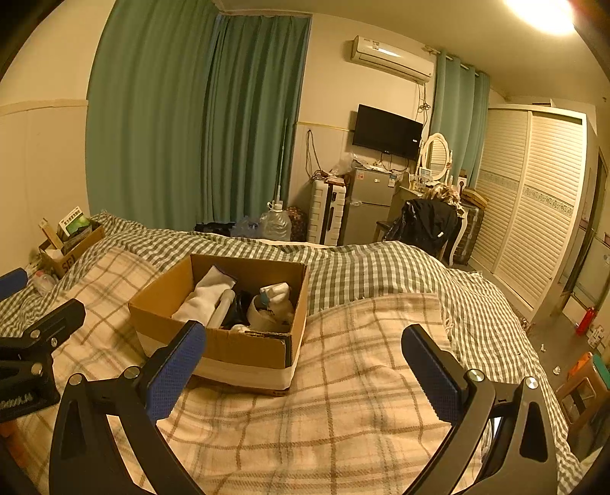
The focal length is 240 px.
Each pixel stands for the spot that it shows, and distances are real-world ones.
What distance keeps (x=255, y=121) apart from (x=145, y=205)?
1.365 m

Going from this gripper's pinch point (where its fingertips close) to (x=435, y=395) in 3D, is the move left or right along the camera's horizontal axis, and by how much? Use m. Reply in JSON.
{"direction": "right", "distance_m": 0.049}

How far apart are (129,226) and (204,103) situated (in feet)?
6.146

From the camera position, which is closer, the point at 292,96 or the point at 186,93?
the point at 186,93

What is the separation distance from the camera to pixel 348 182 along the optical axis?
6.656ft

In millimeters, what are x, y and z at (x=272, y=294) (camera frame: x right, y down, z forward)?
(-51, 60, 357)

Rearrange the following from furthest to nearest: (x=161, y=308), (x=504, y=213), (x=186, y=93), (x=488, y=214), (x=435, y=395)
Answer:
(x=488, y=214) → (x=504, y=213) → (x=186, y=93) → (x=161, y=308) → (x=435, y=395)

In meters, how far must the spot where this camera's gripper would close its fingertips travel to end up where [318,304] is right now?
0.301

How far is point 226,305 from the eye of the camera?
0.348 metres

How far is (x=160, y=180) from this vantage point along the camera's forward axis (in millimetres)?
1361

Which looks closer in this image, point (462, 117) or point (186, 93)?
point (186, 93)

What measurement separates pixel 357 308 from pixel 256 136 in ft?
7.074

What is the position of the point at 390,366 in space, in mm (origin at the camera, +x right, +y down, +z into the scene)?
(109, 142, 263)

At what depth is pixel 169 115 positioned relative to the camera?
1.235 m

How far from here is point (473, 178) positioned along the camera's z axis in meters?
2.214

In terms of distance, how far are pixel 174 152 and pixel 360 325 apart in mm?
1795

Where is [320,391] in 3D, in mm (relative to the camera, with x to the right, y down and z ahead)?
(18, 161, 246)

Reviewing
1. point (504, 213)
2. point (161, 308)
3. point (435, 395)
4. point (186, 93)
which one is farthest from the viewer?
point (504, 213)

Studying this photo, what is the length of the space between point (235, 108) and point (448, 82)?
236.8cm

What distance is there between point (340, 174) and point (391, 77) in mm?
1275

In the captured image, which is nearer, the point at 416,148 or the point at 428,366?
the point at 428,366

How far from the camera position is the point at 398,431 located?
0.543ft

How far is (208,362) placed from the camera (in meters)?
0.237

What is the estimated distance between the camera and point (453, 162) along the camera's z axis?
213.8 cm

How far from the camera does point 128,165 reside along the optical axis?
94.1 centimetres

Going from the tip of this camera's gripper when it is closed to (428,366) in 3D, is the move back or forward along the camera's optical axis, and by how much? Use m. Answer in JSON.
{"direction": "back", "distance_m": 0.053}

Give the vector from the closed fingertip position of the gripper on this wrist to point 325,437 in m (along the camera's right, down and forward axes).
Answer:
(0.018, 0.135, 0.043)
